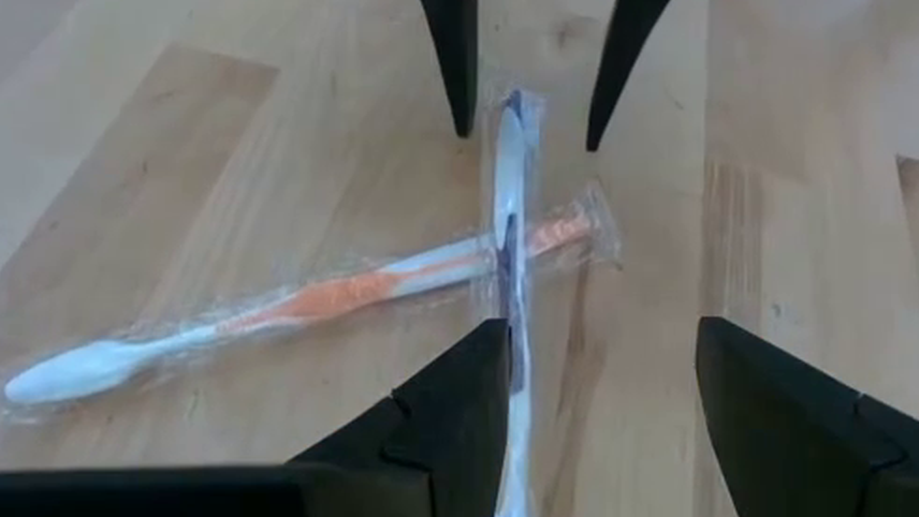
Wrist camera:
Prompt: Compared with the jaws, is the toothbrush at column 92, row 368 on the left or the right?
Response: Left

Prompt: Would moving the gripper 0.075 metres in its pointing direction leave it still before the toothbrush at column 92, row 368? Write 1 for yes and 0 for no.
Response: 0

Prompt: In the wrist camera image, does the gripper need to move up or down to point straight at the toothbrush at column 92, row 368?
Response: Down

